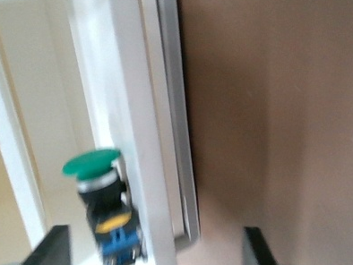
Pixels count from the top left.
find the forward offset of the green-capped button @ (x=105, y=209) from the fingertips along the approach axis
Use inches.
2.4
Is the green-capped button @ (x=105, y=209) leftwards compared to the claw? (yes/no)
Yes.
